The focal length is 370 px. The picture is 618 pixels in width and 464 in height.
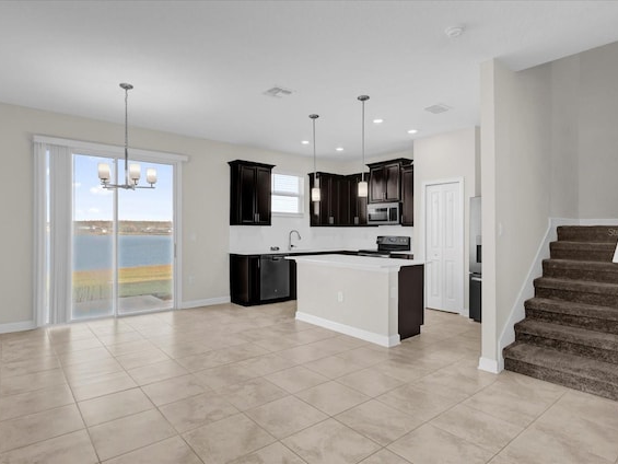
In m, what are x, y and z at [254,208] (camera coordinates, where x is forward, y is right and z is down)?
(6.73, -1.00, -0.43)

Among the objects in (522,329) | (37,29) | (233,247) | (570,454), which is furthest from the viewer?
(233,247)

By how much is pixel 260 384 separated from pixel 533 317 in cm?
287

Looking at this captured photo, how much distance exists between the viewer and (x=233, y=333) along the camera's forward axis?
464 centimetres

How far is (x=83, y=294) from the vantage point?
524 centimetres

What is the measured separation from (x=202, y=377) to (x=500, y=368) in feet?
8.88

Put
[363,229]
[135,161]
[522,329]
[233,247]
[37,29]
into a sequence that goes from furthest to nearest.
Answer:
[363,229]
[233,247]
[135,161]
[522,329]
[37,29]

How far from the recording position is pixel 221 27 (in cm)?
291

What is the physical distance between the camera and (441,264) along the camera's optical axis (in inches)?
242

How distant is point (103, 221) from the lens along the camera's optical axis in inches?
213

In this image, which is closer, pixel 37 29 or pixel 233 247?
pixel 37 29

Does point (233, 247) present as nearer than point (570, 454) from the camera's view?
No

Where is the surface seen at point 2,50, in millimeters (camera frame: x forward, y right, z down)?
(3210, -2715, -1604)

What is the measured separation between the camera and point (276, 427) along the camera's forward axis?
2.43 meters

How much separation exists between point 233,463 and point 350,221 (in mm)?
6414

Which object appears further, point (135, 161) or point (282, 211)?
point (282, 211)

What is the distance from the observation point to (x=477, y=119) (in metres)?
5.36

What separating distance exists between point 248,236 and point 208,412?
14.9 feet

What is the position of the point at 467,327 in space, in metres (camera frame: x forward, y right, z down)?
(5.02, 2.12, 1.28)

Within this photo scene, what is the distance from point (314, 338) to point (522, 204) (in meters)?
2.71

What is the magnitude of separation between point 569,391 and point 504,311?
2.64 feet

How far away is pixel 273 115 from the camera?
510 centimetres

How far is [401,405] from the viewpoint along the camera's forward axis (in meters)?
2.75
